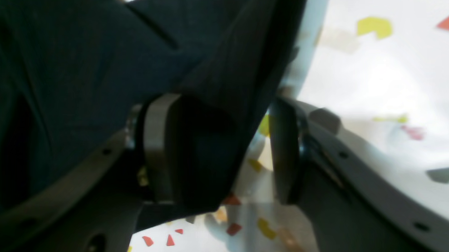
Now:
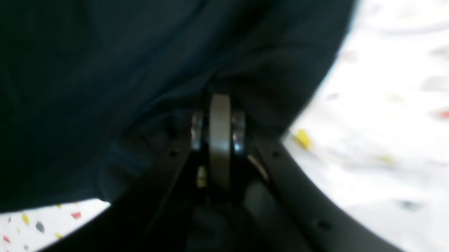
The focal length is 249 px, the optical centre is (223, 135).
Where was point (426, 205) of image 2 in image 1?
out of view
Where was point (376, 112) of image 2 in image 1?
[353, 56]
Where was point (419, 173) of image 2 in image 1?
out of view
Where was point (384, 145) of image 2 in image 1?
[382, 97]
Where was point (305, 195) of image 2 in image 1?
on the gripper
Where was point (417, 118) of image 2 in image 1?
[415, 42]
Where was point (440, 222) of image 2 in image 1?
out of view
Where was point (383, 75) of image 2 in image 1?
[344, 3]
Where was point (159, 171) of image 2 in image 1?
on the gripper
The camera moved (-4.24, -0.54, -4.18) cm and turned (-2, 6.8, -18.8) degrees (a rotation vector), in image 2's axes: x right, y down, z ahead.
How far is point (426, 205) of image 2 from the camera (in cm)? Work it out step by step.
In image 1: out of view, so can't triangulate
Depth ≈ 14.3 cm
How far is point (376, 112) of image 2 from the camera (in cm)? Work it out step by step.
In image 1: (353, 56)
Lens distortion: small
With the camera's turn undone = (353, 56) rotated by (2, -6.8, 18.8) degrees = (337, 91)
Parallax in x = 337 - 376 = -39 px
Pixels from centre = 337 - 223 = 114 px
Depth = (focal length * move right - pixels from centre * move ahead) / parallax = (249 * (-4.24) - 114 * (-4.18)) / (-39) = (-1055.76 - (-476.52)) / (-39) = -579.24 / (-39) = 14.9 cm
